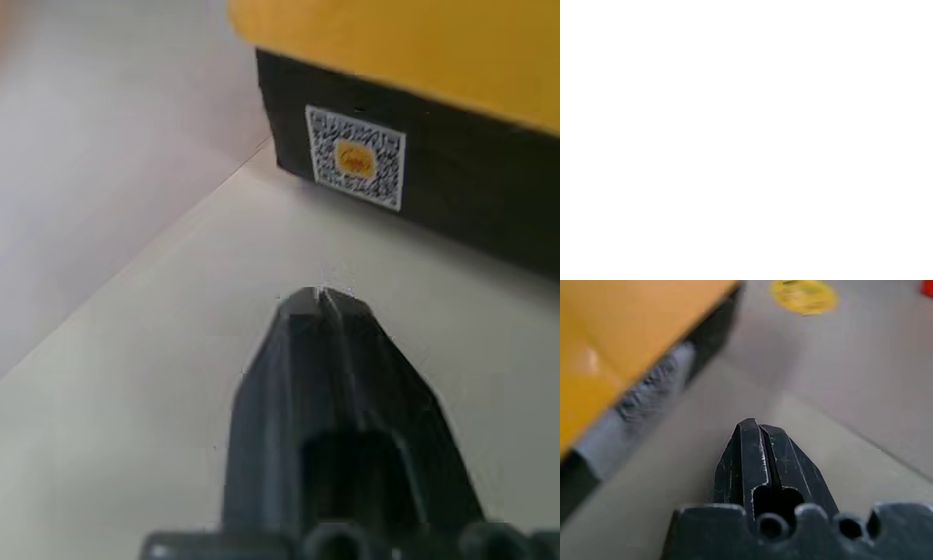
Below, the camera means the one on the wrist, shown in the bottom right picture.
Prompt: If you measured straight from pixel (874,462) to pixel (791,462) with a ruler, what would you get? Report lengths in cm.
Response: approximately 6.4 cm

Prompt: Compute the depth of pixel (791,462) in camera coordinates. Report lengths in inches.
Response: approximately 2.7 in

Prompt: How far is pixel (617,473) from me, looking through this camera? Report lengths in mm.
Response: approximately 93 mm

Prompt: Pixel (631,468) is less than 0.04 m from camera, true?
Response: no

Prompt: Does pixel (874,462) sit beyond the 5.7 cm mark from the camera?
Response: yes

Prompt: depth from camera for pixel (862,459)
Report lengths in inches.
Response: approximately 4.4 in

